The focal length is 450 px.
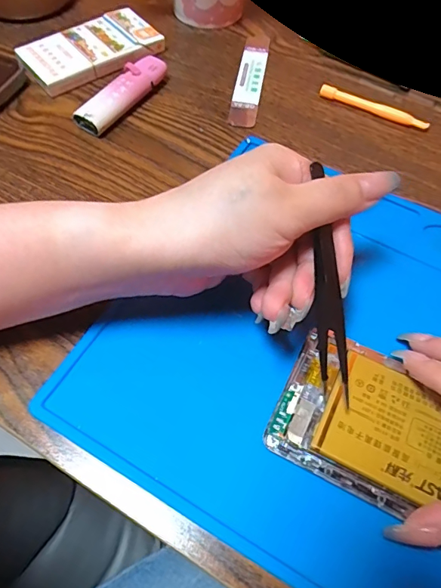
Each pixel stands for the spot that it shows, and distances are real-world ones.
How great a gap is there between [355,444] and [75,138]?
26.8 centimetres

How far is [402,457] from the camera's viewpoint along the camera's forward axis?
205mm

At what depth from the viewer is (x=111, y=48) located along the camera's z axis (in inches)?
13.99

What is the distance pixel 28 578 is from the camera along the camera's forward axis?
1.476ft

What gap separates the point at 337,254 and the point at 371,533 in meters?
0.125

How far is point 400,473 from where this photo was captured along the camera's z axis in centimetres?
20.2

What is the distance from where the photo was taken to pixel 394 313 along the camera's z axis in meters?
0.258

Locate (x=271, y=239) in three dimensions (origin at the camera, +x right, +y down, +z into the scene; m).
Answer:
(0.022, -0.023, 0.193)

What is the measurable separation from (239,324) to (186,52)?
0.258 meters

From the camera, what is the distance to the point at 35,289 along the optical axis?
200mm

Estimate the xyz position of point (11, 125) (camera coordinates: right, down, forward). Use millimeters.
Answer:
(-151, -121, 326)

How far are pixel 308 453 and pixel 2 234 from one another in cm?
16.6

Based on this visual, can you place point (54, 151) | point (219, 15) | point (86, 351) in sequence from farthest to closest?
point (219, 15)
point (54, 151)
point (86, 351)

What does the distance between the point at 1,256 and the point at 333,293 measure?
5.87 inches

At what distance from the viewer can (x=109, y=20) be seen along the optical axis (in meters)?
0.372

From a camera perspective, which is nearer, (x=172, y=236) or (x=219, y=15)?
(x=172, y=236)

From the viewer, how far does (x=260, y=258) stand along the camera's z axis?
19.7 cm

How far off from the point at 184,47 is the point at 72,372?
296 millimetres

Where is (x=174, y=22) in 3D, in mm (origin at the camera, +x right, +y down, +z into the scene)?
(-41, -242, 403)

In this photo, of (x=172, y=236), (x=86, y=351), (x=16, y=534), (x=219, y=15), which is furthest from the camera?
(x=16, y=534)

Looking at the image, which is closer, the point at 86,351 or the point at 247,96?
the point at 86,351

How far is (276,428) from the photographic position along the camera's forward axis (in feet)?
0.702

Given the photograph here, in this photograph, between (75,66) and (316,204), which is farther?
(75,66)
